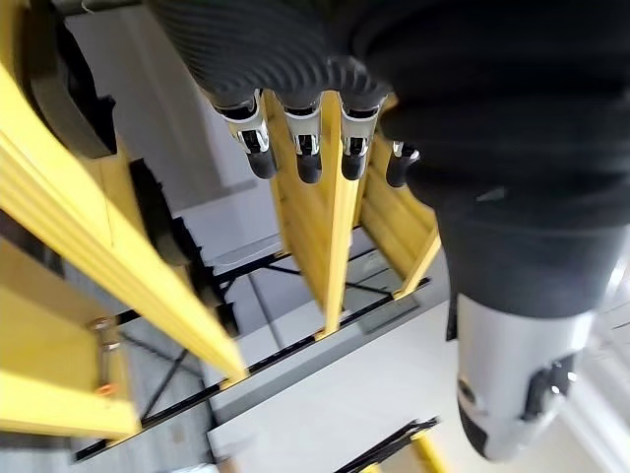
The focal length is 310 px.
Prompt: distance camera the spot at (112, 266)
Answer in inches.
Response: Around 13.4 in

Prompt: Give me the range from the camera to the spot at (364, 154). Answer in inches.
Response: Around 7.1 in

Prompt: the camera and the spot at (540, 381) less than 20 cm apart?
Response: Yes

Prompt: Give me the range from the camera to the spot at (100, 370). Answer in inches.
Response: Around 30.9 in

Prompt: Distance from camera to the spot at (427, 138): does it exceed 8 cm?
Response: No

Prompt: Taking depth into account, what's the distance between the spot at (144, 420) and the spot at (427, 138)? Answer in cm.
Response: Around 106.0 cm

